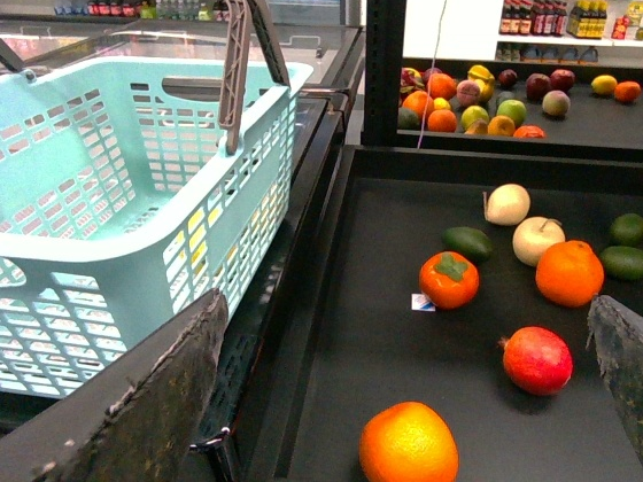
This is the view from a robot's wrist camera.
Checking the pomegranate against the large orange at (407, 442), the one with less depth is the large orange.
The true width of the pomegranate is 7.6 centimeters.
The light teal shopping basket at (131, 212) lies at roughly 58.8 centimeters from the camera.
